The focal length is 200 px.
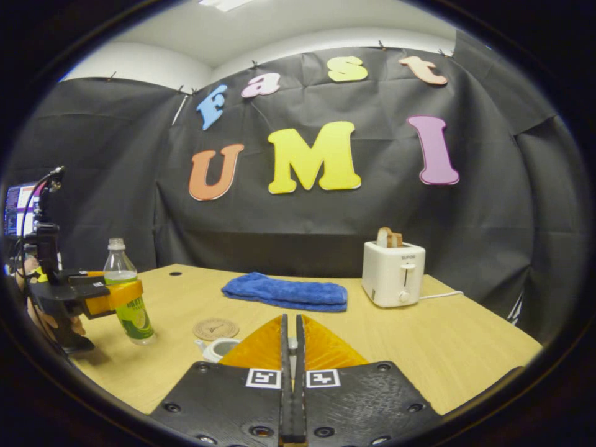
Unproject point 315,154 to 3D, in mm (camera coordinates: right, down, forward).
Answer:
(69, -299, 720)

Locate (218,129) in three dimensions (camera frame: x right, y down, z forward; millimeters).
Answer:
(-428, -581, 900)

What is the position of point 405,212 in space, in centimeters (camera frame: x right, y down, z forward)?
(36.3, -4.3, 60.3)

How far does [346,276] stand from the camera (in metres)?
0.681

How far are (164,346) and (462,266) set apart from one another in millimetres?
891

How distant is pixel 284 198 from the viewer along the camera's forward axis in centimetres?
75.0

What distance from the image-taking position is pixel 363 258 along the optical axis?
65.9 centimetres

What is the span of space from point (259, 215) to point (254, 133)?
448 mm

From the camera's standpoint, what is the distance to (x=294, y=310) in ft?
1.466

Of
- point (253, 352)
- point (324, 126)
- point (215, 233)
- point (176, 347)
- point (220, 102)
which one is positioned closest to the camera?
point (253, 352)

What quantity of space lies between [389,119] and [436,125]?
19.1 cm

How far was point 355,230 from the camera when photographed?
2.163 feet

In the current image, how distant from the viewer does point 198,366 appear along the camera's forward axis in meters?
0.060

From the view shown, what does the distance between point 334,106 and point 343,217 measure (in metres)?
0.545

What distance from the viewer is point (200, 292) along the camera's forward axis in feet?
1.686

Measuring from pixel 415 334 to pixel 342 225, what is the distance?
0.469 meters

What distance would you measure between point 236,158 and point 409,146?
28.41 inches

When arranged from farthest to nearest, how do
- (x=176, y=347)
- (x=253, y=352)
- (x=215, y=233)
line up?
(x=215, y=233)
(x=176, y=347)
(x=253, y=352)

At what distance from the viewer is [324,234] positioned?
690mm

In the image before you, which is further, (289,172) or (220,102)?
(220,102)

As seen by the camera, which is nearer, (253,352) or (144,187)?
(253,352)

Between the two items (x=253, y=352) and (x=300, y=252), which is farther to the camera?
(x=300, y=252)

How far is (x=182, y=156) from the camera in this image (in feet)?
3.107
